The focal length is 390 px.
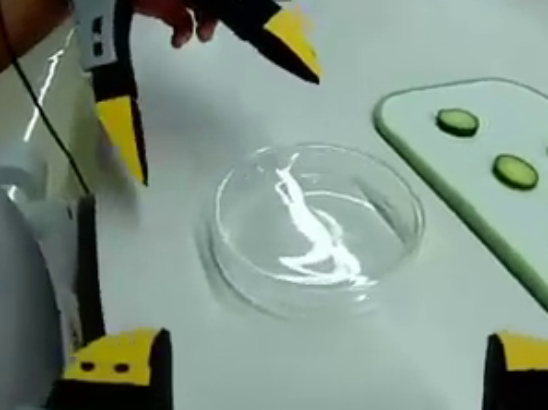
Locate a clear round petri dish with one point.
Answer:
(314, 224)

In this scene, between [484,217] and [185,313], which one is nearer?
[185,313]

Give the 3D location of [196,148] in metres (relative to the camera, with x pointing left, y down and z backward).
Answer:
(0.052, -0.036, -0.255)

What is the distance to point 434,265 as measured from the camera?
0.594 feet

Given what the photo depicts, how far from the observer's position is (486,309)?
0.159 metres

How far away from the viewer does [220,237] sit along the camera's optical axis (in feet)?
0.650

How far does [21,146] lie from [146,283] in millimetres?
368

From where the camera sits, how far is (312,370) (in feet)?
0.479

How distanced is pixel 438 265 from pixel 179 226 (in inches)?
5.29

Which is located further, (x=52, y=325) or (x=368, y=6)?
(x=368, y=6)

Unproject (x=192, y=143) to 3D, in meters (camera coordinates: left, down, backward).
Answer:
(0.056, -0.041, -0.259)

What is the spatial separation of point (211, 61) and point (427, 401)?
33.8cm

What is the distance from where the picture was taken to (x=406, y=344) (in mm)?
151

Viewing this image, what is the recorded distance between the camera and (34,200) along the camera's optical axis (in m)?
0.395

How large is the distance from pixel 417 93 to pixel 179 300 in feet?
0.817

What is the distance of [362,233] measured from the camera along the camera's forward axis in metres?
0.199

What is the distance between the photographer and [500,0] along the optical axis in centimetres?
65.8

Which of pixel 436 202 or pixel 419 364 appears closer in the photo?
pixel 419 364
